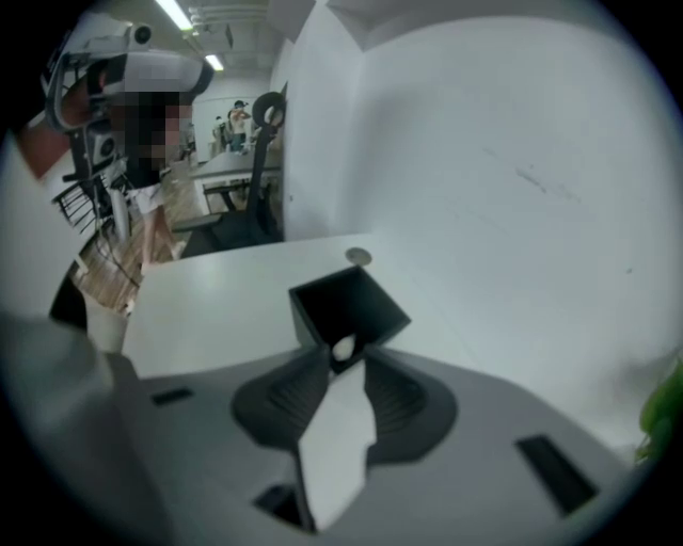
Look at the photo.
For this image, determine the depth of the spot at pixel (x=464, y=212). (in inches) 8.9 inches.
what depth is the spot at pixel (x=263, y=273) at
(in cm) Estimated at 29.7 centimetres.
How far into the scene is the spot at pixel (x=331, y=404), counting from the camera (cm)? The camera is 16.5 centimetres from the spot at pixel (x=331, y=404).
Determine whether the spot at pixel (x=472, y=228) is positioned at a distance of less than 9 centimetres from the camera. No.
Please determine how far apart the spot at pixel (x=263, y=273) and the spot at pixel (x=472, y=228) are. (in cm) About 38.8 centimetres apart.
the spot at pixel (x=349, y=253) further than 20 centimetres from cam Yes.
